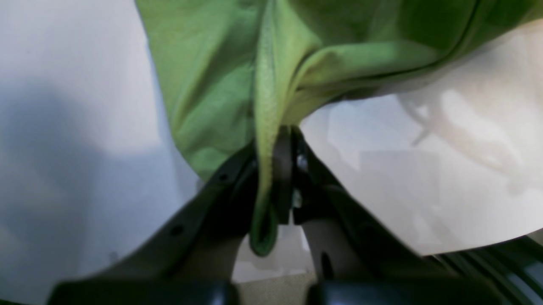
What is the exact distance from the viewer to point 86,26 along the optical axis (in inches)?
5.71

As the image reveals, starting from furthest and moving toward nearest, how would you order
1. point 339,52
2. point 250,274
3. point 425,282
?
point 250,274
point 339,52
point 425,282

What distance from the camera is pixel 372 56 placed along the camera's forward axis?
118 millimetres

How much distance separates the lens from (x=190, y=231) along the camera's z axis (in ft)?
0.204

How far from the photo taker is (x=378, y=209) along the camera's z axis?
14.8 centimetres

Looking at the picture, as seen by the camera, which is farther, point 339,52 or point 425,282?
point 339,52

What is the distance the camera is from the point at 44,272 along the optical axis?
0.196 meters

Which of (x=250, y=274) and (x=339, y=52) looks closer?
(x=339, y=52)

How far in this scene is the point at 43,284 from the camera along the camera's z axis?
0.652 feet

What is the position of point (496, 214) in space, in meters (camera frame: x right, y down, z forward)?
(0.135, 0.037, 0.140)

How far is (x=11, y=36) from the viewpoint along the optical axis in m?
0.153

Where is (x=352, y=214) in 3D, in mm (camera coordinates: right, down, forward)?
(22, 18, 67)

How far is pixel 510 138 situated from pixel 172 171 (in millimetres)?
210

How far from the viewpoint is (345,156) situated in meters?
0.144

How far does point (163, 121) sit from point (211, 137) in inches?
1.64

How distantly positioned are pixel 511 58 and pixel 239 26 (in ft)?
0.493

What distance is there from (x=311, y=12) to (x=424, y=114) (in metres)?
0.087

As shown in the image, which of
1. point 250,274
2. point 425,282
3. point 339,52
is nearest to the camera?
point 425,282

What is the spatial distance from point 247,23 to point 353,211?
114mm

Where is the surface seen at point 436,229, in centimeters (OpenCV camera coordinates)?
(10.2, 4.8, 14.6)

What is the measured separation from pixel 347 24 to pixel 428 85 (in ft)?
0.190

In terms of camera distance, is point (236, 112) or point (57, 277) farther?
point (57, 277)

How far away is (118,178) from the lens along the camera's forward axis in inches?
6.58
